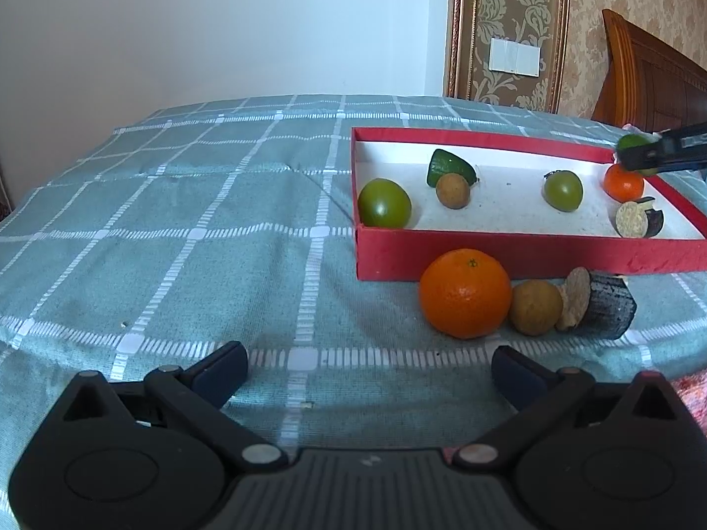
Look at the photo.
If the two objects were slid sideways until they lined up along the camera's line of sight, which would be blocked from view, the large orange at <464, 290> or the small round brown fruit at <450, 189>?
[1] the large orange [2] the small round brown fruit
[2]

Suppose someone insists the small round brown fruit at <450, 189> is not farther from the camera than the large orange at <464, 290>. Are they wrong or right?
[1] wrong [2] right
[1]

If you covered the half of the photo that doesn't show the part of the red box at <535, 240>, which half would stay visible, left or right?
[1] left [2] right
[2]

